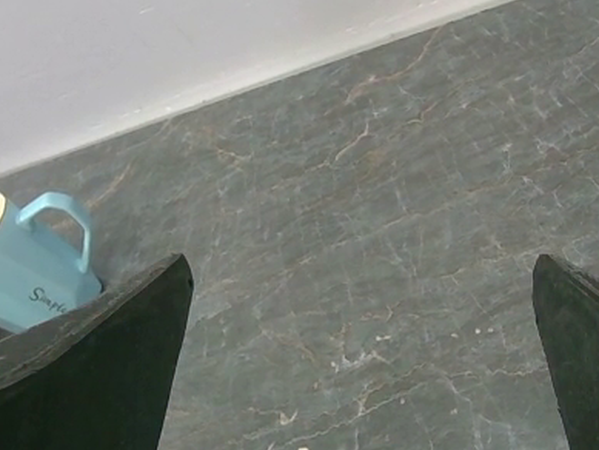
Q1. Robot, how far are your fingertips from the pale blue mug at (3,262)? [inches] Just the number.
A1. 14.7

